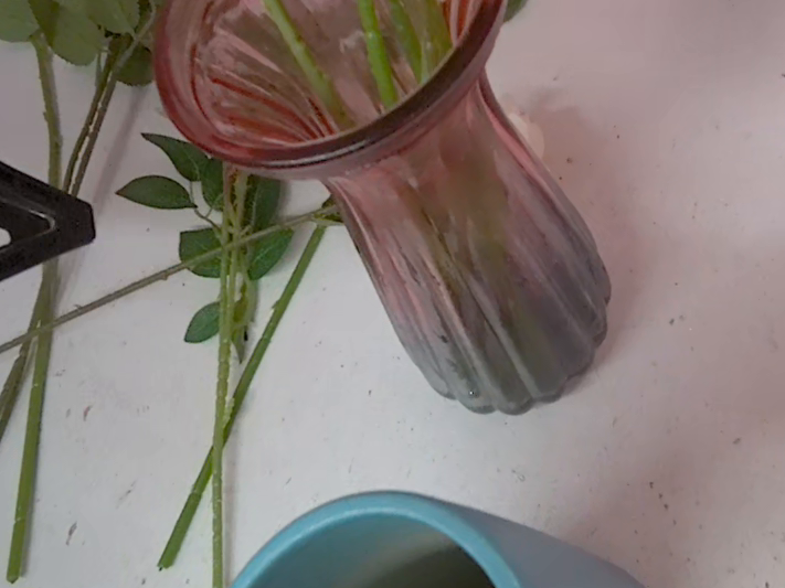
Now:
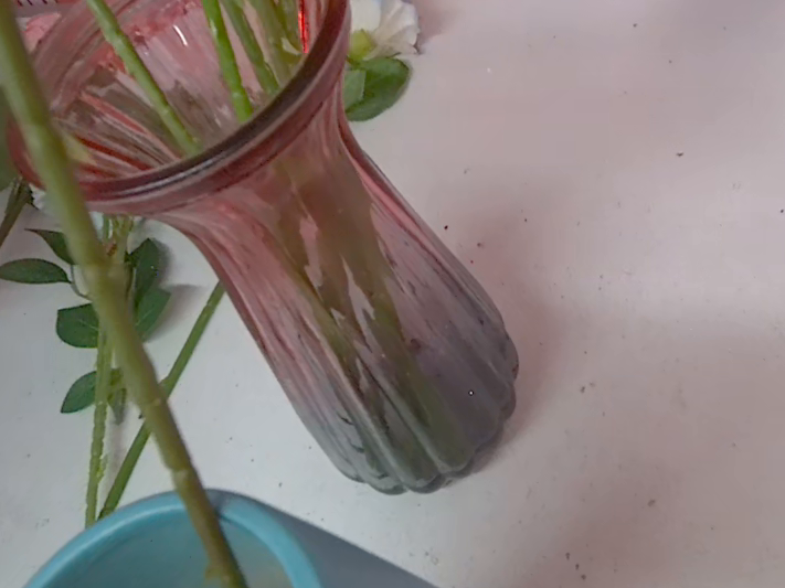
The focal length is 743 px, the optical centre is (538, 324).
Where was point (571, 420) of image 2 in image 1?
[659, 352]
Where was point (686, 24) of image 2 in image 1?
out of view
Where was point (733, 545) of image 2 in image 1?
out of view
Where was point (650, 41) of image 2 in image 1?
out of view
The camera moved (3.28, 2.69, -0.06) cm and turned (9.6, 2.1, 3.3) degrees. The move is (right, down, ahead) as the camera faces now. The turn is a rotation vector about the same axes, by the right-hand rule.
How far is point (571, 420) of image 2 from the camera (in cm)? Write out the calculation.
In image 1: (659, 352)
Lens distortion: small
With the camera's turn undone = (659, 352) rotated by (-9.6, -2.1, -3.3) degrees = (638, 472)
Shift in x = 638 - 571 = 67 px
Pixels from centre = 638 - 538 = 100 px
Depth = (focal length · move right - pixels from centre · move ahead) / shift = (743 · 3.28 - 100 · (-0.06)) / 67 = (2437.04 - (-6)) / 67 = 2443.04 / 67 = 36.5 cm
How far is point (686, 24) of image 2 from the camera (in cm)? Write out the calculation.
In image 1: out of view, so can't triangulate
Depth by eye ≈ 48.6 cm
